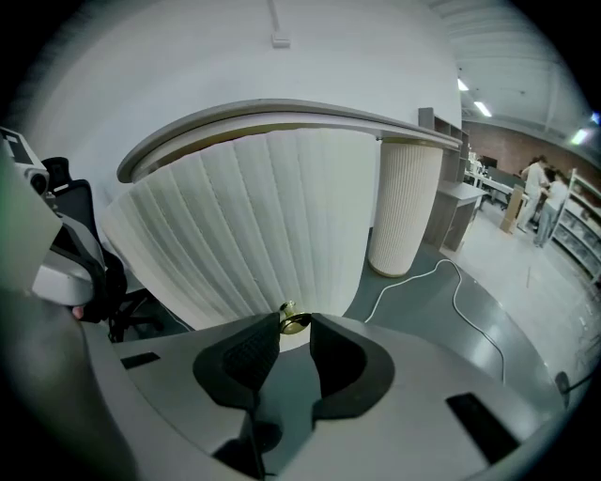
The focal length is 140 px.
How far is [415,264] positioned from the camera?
76.0 cm

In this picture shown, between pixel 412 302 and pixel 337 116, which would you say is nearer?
pixel 337 116

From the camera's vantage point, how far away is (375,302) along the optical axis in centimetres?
63.0

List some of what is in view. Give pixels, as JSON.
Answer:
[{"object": "small brass knob", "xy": [293, 321]}]

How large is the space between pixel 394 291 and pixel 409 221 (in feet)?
1.24

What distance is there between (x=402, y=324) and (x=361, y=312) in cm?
20.3

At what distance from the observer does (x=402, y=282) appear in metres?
0.69

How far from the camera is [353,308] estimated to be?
626 millimetres

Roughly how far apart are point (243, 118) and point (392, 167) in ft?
1.96

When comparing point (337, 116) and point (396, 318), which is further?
point (396, 318)

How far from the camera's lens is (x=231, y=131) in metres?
0.12

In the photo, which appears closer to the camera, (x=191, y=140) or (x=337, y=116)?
(x=191, y=140)

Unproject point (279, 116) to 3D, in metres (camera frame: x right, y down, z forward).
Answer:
(-0.023, -0.145, 0.132)

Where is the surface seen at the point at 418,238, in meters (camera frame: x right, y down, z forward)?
(0.589, -0.019, 0.578)

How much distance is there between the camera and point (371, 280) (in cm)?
74.0

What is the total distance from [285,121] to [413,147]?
1.703 ft

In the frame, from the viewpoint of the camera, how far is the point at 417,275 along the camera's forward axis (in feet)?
2.27

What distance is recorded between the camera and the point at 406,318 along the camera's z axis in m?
0.52
